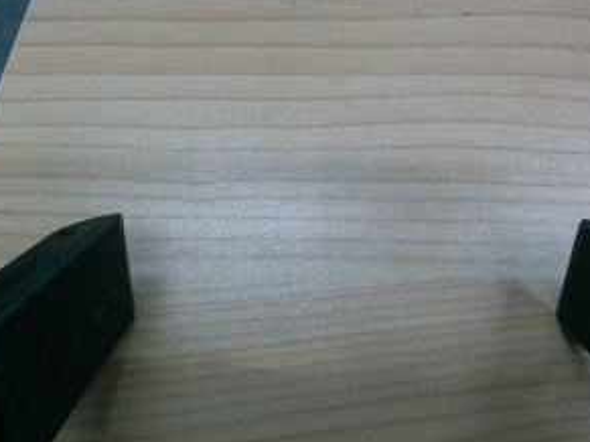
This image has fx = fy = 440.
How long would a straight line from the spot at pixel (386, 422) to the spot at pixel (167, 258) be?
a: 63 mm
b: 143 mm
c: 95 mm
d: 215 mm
a

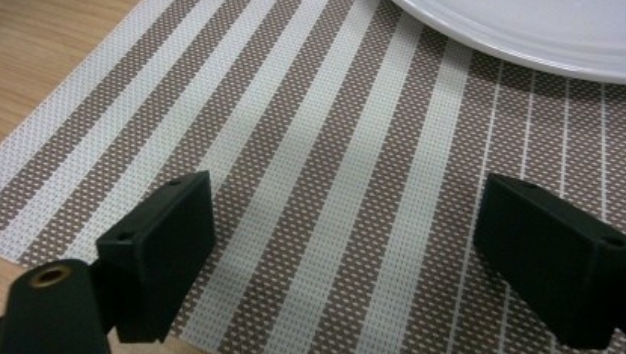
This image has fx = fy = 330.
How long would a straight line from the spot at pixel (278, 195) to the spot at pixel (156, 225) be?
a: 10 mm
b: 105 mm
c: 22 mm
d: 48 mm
d

